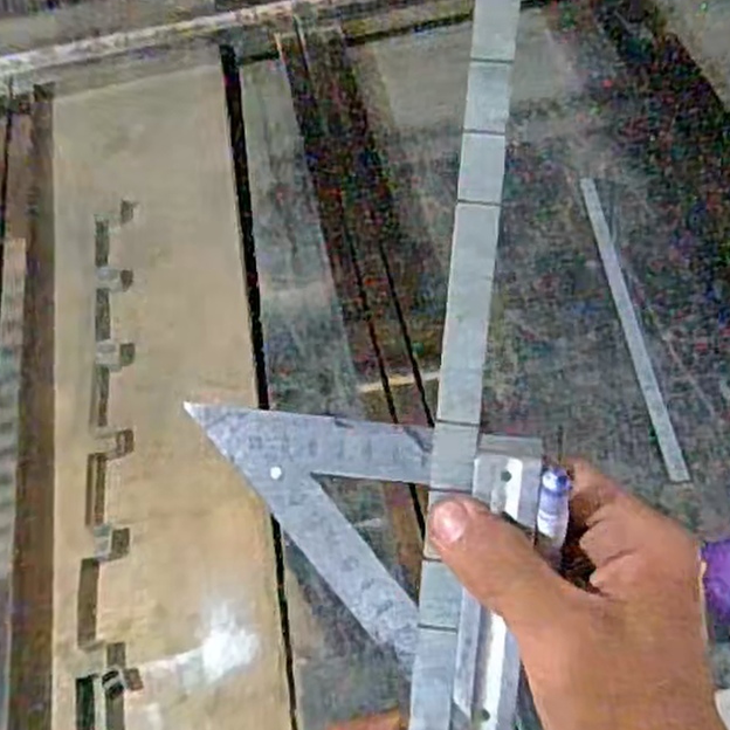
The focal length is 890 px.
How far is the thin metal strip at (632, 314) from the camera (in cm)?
88.2
